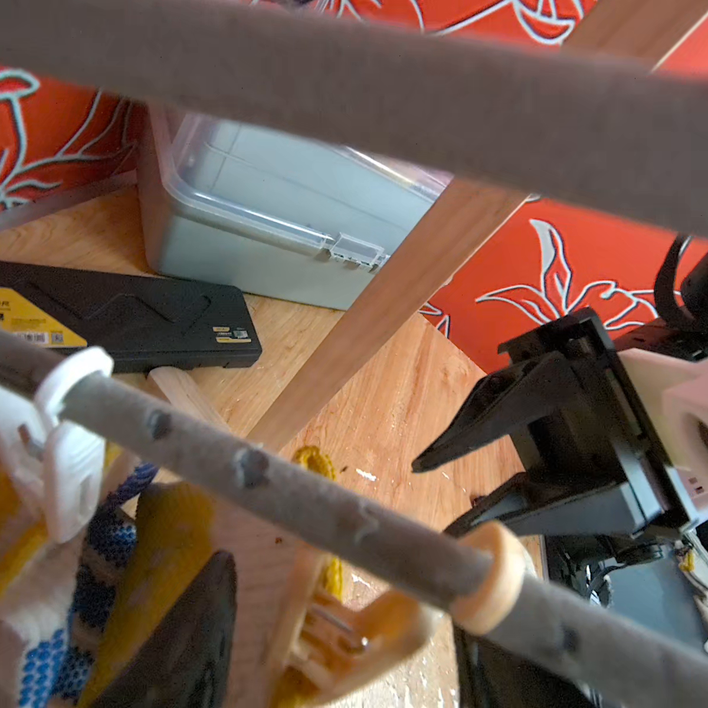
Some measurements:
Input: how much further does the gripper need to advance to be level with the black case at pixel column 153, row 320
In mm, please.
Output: 267 mm
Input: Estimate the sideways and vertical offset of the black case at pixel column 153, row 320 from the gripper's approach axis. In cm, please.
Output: left by 16.8 cm and down by 5.8 cm
